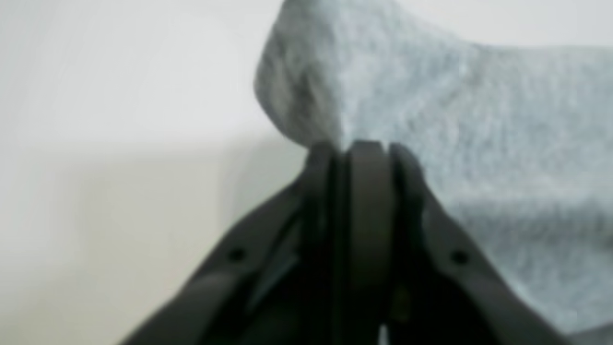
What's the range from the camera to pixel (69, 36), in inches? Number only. 12.2
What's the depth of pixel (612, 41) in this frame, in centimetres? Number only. 20.8
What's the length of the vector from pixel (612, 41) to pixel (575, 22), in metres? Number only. 0.018
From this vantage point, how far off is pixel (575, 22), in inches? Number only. 8.5
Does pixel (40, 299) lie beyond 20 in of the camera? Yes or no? no
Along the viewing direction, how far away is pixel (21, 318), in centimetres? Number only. 24.2
